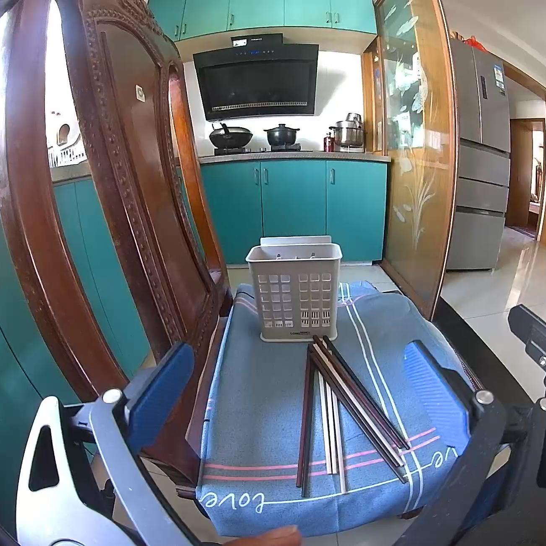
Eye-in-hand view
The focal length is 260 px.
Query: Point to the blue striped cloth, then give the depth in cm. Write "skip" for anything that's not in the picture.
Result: column 262, row 403, 31.0 centimetres
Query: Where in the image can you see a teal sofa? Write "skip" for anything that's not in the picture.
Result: skip
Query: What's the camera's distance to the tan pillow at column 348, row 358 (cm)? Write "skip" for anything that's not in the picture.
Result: skip
